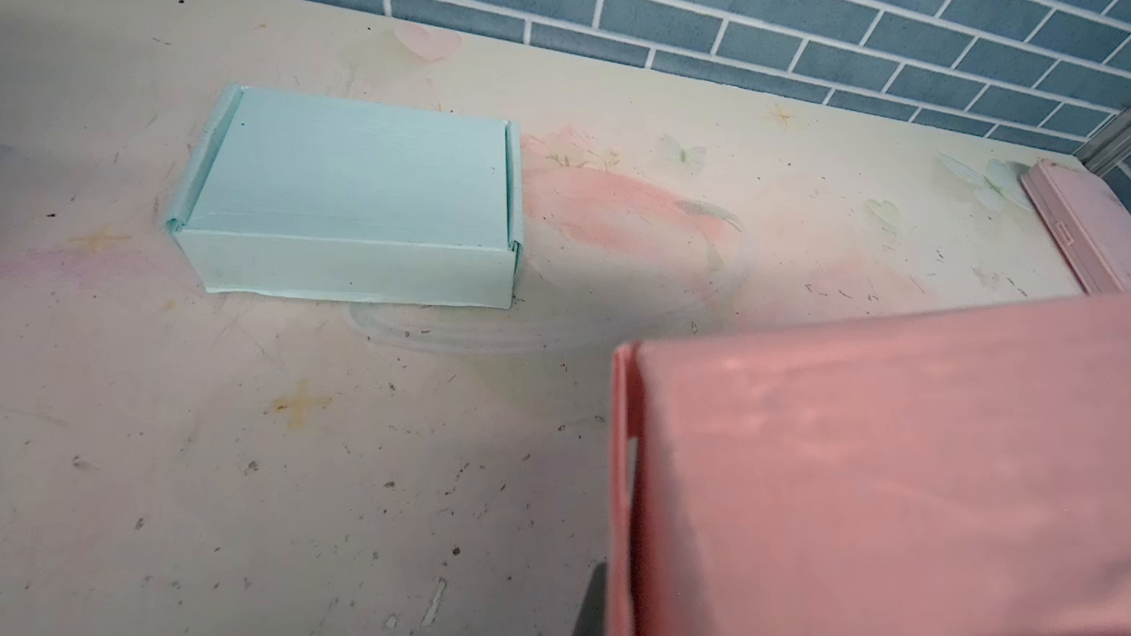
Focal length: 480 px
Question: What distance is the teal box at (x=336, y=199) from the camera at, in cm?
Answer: 24.6 cm.

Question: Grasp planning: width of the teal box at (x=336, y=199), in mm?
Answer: 112 mm.

